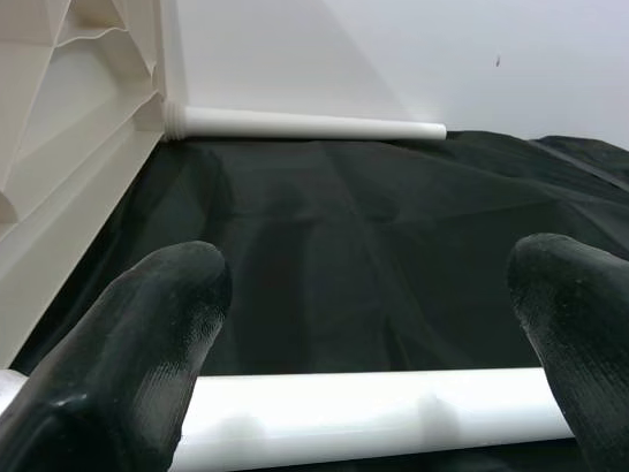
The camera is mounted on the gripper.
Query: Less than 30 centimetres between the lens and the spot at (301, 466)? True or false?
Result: true
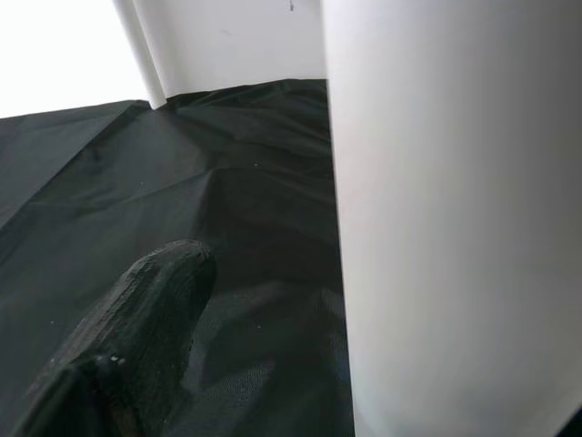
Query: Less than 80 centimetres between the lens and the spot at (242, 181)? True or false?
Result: true
